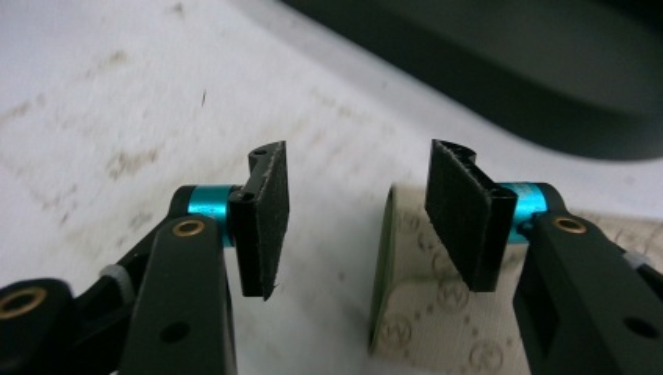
How far does the camera sit from the surface at (103, 199)? (in inches) Round it. Use a full sentence. Answer: The surface at (103, 199) lies at roughly 5 inches from the camera.
Estimate the camera's range to the surface at (305, 278). (in inches) Round it. Use a full sentence. Answer: From the viewpoint of this photo, the surface at (305, 278) is 5 inches away.
Is the surface at (210, 61) less than 10 inches from the camera? Answer: yes
depth of the surface at (16, 77)
(in inches) Round it. Use a full sentence. Answer: The distance from the camera to the surface at (16, 77) is 7 inches.
Estimate how far from the lens the surface at (427, 282) is. (in inches) Round it. Use a full sentence. Answer: The camera is separated from the surface at (427, 282) by 4 inches.
How far is the surface at (147, 347) from where the picture was taken? (in inches) Round it. Use a full sentence. Answer: The estimated depth of the surface at (147, 347) from the camera is 2 inches.
The surface at (147, 347) is how far from the surface at (103, 199)? (in inches) Round it. Use a full sentence. Answer: distance from the surface at (103, 199) to the surface at (147, 347) is roughly 5 inches
